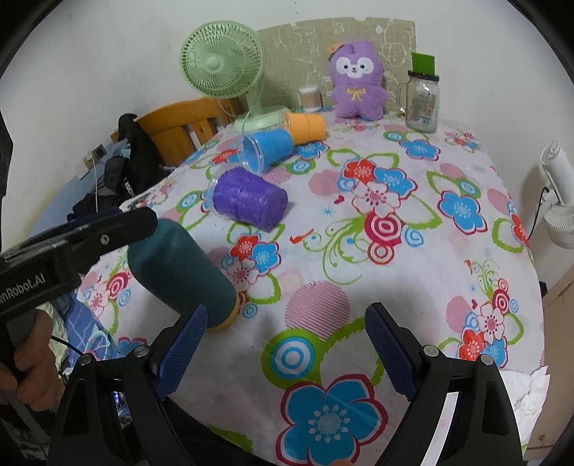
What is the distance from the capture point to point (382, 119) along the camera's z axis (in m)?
0.444

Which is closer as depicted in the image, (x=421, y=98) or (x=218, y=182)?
(x=218, y=182)

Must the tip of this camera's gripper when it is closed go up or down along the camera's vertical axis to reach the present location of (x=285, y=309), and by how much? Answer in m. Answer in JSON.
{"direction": "down", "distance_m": 0.024}

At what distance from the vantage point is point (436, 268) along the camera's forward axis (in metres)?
0.190

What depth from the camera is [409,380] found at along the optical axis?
0.062m

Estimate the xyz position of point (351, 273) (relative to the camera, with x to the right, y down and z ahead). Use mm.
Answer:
(66, 28, 211)

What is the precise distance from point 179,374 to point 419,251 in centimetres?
23.6

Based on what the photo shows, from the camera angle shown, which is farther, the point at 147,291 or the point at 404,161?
the point at 404,161

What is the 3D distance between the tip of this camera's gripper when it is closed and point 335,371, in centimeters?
8.2

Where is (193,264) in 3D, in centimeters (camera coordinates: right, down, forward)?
(-6.5, 1.3, 14.6)

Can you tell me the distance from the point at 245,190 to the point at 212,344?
0.547 feet

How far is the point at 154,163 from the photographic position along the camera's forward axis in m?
0.895

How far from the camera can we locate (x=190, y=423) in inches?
5.43

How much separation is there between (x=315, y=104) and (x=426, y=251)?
1.721ft

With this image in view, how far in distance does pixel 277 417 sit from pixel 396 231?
8.84 inches

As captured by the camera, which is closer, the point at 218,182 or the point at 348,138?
the point at 218,182

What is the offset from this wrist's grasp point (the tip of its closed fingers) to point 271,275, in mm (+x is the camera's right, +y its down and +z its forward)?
(-16, -5, 101)

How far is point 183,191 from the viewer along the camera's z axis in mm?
394

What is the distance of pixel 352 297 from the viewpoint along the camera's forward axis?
195 mm

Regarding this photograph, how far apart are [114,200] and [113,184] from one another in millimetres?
95

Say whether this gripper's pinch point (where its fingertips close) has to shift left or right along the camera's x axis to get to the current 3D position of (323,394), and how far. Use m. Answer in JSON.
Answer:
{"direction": "right", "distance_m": 0.029}

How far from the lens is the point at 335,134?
0.418m

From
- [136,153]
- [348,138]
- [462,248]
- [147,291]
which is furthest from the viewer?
[136,153]

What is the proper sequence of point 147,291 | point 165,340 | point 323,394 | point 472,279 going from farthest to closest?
point 147,291 > point 472,279 > point 323,394 > point 165,340

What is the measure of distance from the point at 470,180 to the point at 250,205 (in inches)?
13.86

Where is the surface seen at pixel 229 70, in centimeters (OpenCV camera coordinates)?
(-12.6, -39.3, 36.8)

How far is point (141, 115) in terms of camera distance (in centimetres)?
78.9
